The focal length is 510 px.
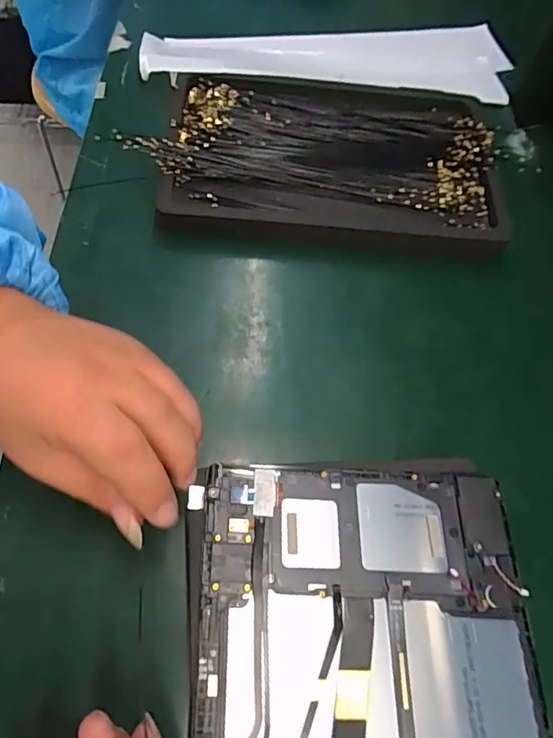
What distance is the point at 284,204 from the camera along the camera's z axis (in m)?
0.362

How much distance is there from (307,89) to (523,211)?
0.189 metres

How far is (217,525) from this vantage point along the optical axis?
0.246 metres

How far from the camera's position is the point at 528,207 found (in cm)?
39.2

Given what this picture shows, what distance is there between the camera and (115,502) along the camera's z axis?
20.2 centimetres

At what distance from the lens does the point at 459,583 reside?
24.6cm

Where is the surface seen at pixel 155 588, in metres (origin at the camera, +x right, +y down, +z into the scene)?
(-0.062, 0.112, 0.254)

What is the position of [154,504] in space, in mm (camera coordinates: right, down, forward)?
(-48, 53, 194)

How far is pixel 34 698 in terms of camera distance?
0.743 ft

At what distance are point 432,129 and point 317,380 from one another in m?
0.224

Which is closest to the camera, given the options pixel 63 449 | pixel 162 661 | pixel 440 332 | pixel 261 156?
pixel 63 449

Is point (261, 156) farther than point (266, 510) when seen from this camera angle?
Yes

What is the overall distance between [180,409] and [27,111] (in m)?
1.451

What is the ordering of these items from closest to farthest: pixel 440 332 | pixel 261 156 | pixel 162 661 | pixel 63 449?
pixel 63 449 → pixel 162 661 → pixel 440 332 → pixel 261 156

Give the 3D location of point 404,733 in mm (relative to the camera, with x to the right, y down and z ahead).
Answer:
(53, 153, 218)

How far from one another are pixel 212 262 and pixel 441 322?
0.157 m

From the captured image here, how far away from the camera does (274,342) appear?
1.073 feet

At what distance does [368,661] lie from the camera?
0.228 m

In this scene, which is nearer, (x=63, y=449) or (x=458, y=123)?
(x=63, y=449)

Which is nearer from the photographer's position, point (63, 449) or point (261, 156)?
point (63, 449)

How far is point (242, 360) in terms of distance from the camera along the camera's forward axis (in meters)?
0.318

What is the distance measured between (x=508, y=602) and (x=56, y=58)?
85.8 cm

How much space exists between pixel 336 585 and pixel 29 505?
0.162 metres
